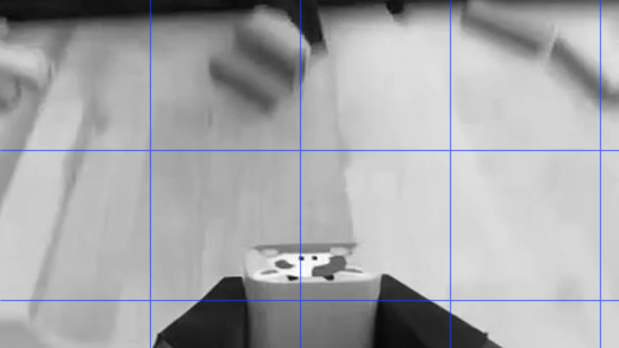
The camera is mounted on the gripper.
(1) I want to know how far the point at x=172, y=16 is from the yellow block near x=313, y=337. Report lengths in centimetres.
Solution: 46.5 centimetres
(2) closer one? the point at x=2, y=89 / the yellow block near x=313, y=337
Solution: the yellow block near x=313, y=337
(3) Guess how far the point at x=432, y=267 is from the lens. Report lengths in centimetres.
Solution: 30.4 centimetres
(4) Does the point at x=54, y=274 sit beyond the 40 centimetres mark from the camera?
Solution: no
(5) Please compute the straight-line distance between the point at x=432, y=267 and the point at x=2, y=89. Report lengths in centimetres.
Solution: 35.1 centimetres
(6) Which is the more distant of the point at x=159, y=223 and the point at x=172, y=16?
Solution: the point at x=172, y=16
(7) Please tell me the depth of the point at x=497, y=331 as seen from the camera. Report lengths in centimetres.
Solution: 27.7 centimetres
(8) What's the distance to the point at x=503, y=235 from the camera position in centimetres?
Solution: 32.3 centimetres
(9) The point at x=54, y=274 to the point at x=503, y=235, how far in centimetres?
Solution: 27.2 centimetres
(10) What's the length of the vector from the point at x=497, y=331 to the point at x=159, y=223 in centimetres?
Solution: 20.6 centimetres
